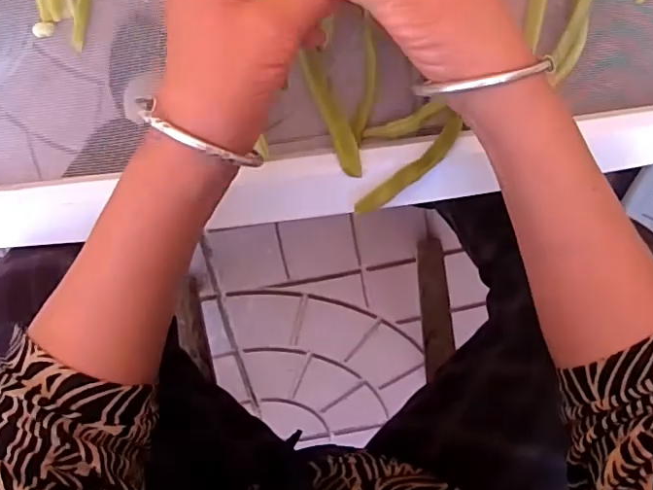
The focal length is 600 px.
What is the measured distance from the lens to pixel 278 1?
0.235 m

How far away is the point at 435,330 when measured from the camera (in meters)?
0.718

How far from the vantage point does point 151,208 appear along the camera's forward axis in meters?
0.243

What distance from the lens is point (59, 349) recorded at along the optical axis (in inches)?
10.14

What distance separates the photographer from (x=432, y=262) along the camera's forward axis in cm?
79.5

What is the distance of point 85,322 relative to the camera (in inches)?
10.13

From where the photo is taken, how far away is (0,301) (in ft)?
1.048

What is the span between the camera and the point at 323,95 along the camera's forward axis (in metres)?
0.344
